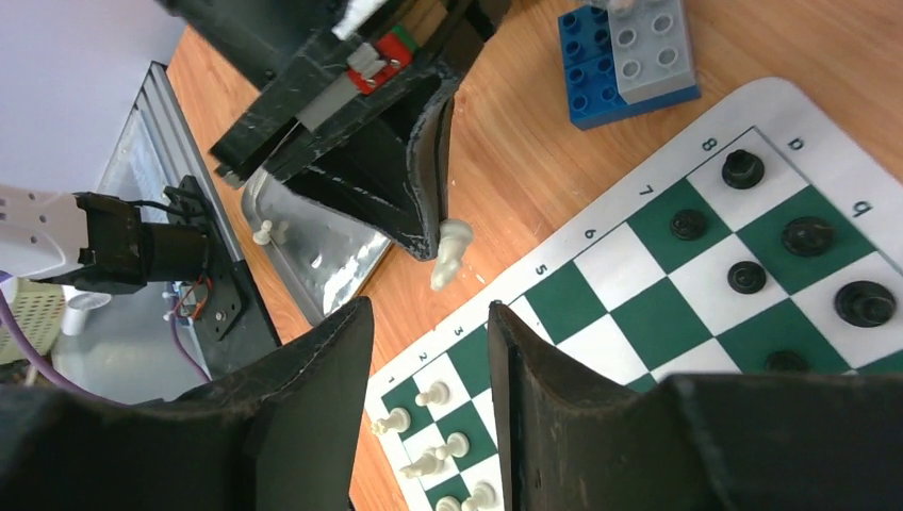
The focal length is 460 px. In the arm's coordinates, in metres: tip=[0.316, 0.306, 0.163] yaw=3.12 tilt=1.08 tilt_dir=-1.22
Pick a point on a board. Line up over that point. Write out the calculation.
Board: at (619, 292)
Going straight down, the gripper lands at: (575, 301)
Offset right in the image ≈ 0.025 m
Offset up in the image ≈ 0.005 m
Image right, in the arm's axes = (cos(yaw), sin(yaw)) = (cos(3.12), sin(3.12)) = (-1.000, 0.022)
Image up, in the arm's axes = (-sin(yaw), cos(yaw)) = (-0.022, -1.000)
Move = offset right × image right + offset up × image up = 0.025 × (-1.000, 0.022) + 0.005 × (-0.022, -1.000) = (-0.025, -0.004) m
New position = tip + move = (0.316, 0.306) + (-0.025, -0.004) = (0.291, 0.302) m
Length of the move = √((-0.025)² + (-0.004)²) = 0.025 m
Lined up before the move (within 0.02 m)? 0.025 ≥ 0.02, so no
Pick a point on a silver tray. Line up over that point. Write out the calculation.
Silver tray: at (324, 250)
Going straight down, the gripper lands at: (575, 301)
Offset right in the image ≈ -0.223 m
Offset up in the image ≈ 0.042 m
Image right, in the arm's axes = (cos(yaw), sin(yaw)) = (cos(3.12), sin(3.12)) = (-1.000, 0.022)
Image up, in the arm's axes = (-sin(yaw), cos(yaw)) = (-0.022, -1.000)
Move = offset right × image right + offset up × image up = -0.223 × (-1.000, 0.022) + 0.042 × (-0.022, -1.000) = (0.222, -0.047) m
New position = tip + move = (0.316, 0.306) + (0.222, -0.047) = (0.538, 0.259) m
Length of the move = √(0.222² + (-0.047)²) = 0.227 m
Lined up before the move (within 0.02 m)? 0.227 ≥ 0.02, so no
